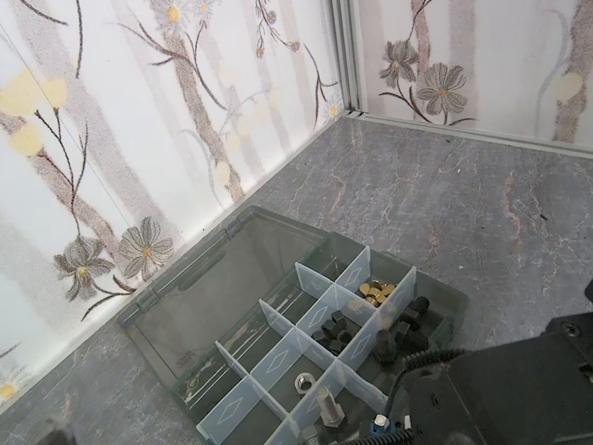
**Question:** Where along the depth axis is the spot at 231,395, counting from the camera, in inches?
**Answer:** Estimated at 14.9 inches.

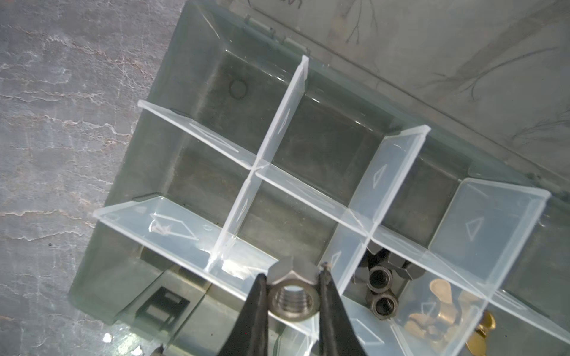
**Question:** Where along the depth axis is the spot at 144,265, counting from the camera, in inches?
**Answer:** Estimated at 6.9 inches.

